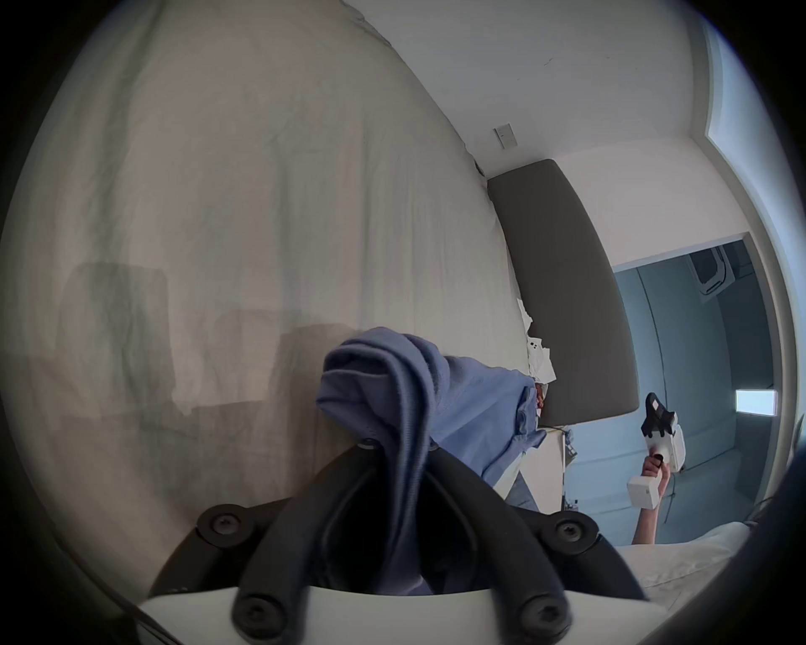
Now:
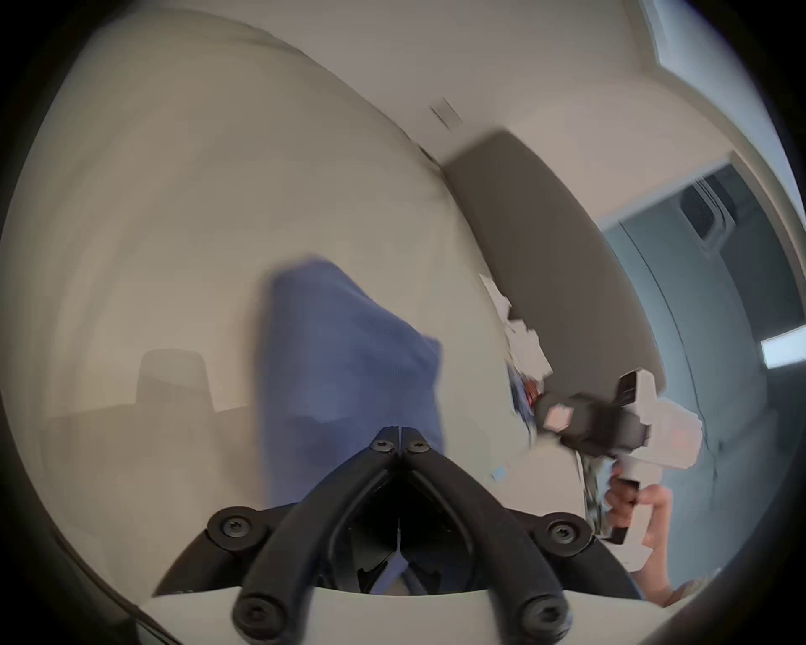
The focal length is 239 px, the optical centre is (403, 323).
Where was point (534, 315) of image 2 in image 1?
[549, 335]
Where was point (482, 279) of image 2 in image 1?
[514, 297]
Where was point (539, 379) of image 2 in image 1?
[545, 384]
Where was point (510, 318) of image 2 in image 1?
[531, 334]
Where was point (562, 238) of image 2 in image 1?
[583, 275]
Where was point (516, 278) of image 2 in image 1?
[539, 300]
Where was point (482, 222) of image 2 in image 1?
[517, 243]
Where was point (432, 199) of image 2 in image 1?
[491, 225]
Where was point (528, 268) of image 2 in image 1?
[551, 294]
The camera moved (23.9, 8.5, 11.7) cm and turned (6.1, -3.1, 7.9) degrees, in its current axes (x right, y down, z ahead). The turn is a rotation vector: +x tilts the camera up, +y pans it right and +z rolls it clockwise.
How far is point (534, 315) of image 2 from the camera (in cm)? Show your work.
In image 1: (549, 335)
Lens distortion: too large to triangulate
Depth by eye ≈ 79.6 cm
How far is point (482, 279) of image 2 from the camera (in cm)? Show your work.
In image 1: (514, 297)
Lens distortion: too large to triangulate
Depth by eye ≈ 78.8 cm
